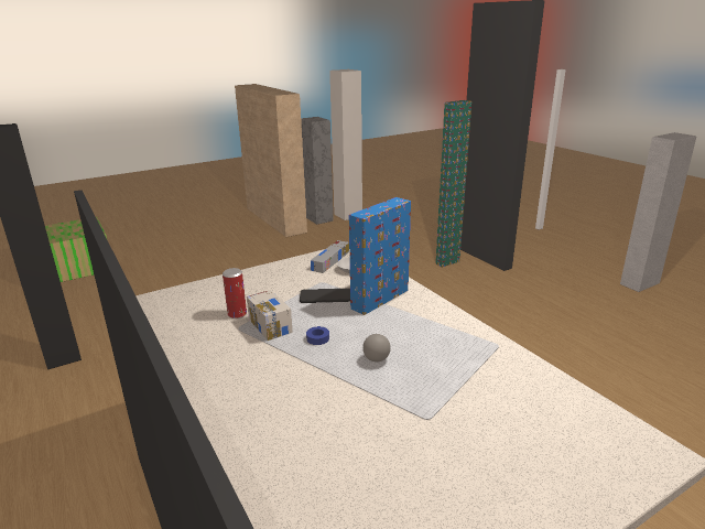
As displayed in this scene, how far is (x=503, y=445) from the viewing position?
3.350 ft

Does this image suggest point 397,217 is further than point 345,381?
Yes

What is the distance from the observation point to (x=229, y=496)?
50.2cm

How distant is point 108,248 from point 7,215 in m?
1.262

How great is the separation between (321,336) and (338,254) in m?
0.511

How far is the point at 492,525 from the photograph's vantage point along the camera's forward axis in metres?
0.862

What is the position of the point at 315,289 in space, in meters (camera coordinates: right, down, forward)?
(-0.111, 0.075, 1.603)

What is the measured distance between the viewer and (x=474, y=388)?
3.872 ft

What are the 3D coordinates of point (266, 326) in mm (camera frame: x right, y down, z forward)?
(-219, 158, 1348)

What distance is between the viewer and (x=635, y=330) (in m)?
2.511

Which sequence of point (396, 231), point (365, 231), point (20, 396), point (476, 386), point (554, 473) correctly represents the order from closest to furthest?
1. point (554, 473)
2. point (476, 386)
3. point (365, 231)
4. point (396, 231)
5. point (20, 396)

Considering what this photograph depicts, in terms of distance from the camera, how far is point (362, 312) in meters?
1.473

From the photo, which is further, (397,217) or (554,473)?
(397,217)

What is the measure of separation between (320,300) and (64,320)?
4.394 ft

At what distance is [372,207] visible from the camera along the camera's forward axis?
1.435m

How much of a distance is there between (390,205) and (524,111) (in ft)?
5.352

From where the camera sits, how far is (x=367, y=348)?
4.080ft
